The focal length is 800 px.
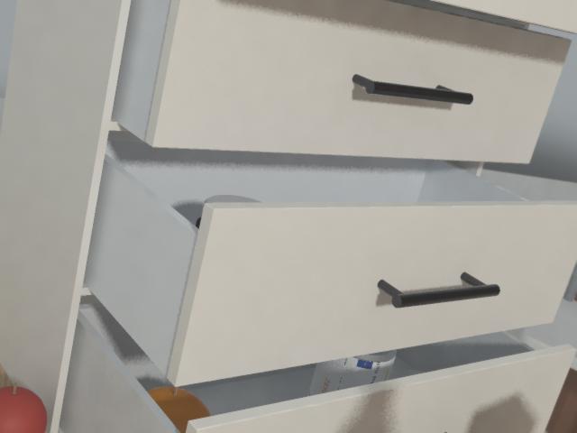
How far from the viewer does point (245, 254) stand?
56.3 centimetres

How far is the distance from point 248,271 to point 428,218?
0.179 m

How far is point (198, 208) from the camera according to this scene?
0.807m

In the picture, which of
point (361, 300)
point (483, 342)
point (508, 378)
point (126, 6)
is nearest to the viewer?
point (126, 6)

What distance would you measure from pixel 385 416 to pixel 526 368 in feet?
0.630

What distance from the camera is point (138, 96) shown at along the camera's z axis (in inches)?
24.17

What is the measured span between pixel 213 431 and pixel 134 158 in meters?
0.286

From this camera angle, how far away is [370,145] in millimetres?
728

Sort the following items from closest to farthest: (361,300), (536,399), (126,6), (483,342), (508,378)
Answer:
(126,6)
(361,300)
(508,378)
(536,399)
(483,342)

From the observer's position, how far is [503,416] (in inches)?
31.77

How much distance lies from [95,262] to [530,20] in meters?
0.411

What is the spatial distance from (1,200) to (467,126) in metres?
0.479

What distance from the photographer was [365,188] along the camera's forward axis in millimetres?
939

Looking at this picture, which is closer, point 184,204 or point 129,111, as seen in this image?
point 129,111

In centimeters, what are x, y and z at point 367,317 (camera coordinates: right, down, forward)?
(6.6, 8.5, 67.3)

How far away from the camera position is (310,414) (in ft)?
2.032

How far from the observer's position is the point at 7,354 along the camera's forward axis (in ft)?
2.665

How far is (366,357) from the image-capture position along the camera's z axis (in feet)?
2.546

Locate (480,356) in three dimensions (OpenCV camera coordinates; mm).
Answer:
(223, 163, 931)

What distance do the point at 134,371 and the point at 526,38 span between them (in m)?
0.511

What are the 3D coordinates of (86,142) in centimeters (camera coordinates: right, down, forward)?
(-16.7, -6.1, 65.8)

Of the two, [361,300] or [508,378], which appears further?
[508,378]
